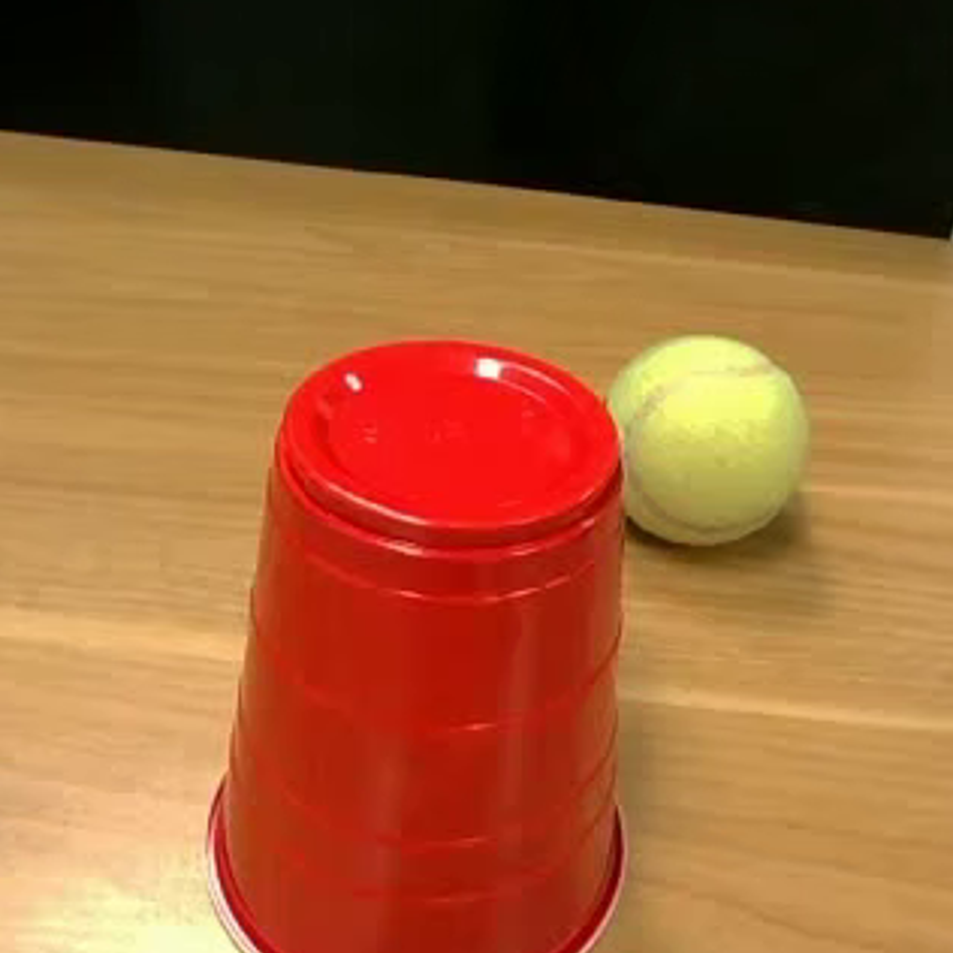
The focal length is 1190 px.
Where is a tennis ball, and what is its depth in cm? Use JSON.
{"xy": [710, 414], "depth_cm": 34.4}
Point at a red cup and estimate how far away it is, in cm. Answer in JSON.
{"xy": [414, 818], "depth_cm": 21.5}
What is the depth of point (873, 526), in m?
0.394
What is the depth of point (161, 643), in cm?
31.7
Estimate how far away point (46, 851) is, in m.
0.260
